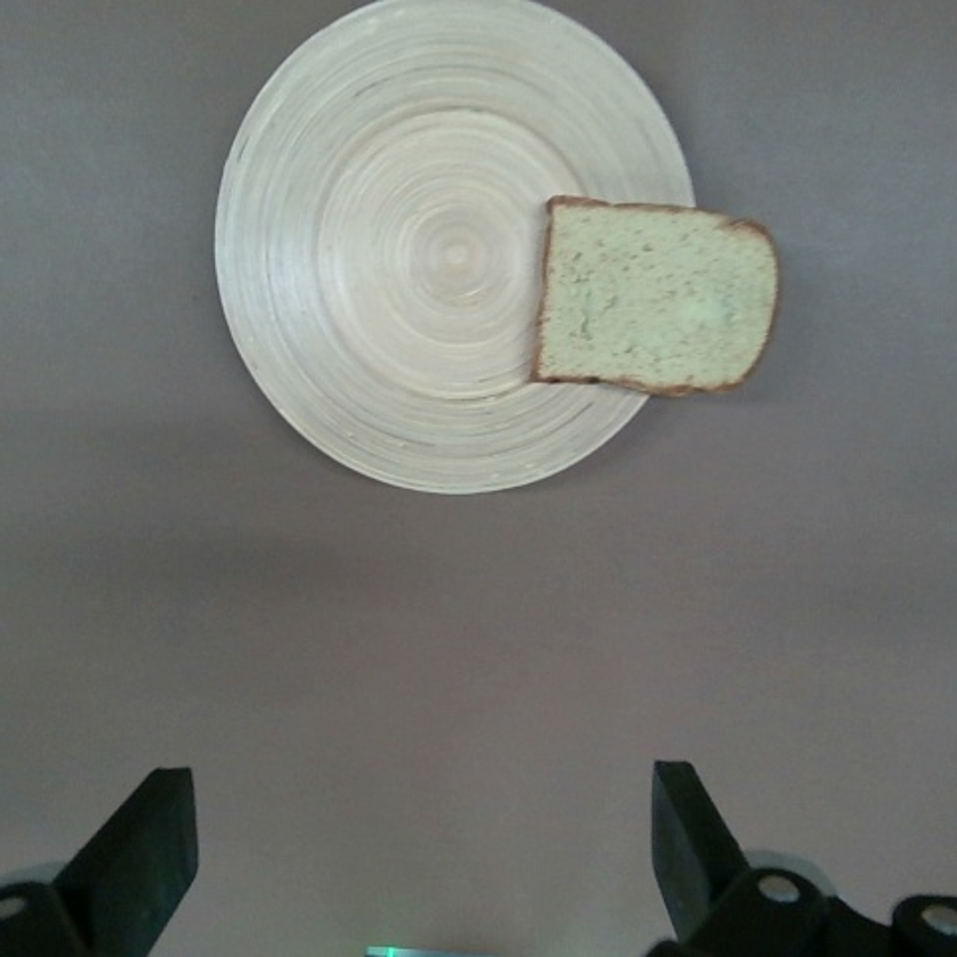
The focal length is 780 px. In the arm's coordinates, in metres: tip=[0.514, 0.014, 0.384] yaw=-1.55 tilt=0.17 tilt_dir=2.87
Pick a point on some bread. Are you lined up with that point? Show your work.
Bread: pixel (658, 294)
Spot straight below the gripper: (488, 444)
Offset right in the image ≈ 0.105 m
Offset up in the image ≈ 0.098 m
Image right, in the arm's axes = (cos(yaw), sin(yaw)) = (cos(-1.55), sin(-1.55)) = (0.021, -1.000)
Image up, in the arm's axes = (-sin(yaw), cos(yaw)) = (1.000, 0.021)
Move = offset right * image right + offset up * image up = 0.105 * (0.021, -1.000) + 0.098 * (1.000, 0.021) = (0.100, -0.103) m
New position = tip + move = (0.514, 0.014) + (0.100, -0.103) = (0.614, -0.089) m
Distance to move = sqrt(0.100^2 + (-0.103)^2) = 0.144 m
Lined up (within 0.02 m)? 0.144 >= 0.02, so no
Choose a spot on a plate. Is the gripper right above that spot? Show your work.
Plate: pixel (397, 160)
Spot straight below the gripper: (488, 444)
Offset right in the image ≈ -0.055 m
Offset up in the image ≈ 0.183 m
Image right, in the arm's axes = (cos(yaw), sin(yaw)) = (cos(-1.55), sin(-1.55)) = (0.021, -1.000)
Image up, in the arm's axes = (-sin(yaw), cos(yaw)) = (1.000, 0.021)
Move = offset right * image right + offset up * image up = -0.055 * (0.021, -1.000) + 0.183 * (1.000, 0.021) = (0.182, 0.059) m
New position = tip + move = (0.514, 0.014) + (0.182, 0.059) = (0.696, 0.073) m
Distance to move = sqrt(0.182^2 + 0.059^2) = 0.191 m
Lined up (within 0.02 m)? 0.191 >= 0.02, so no
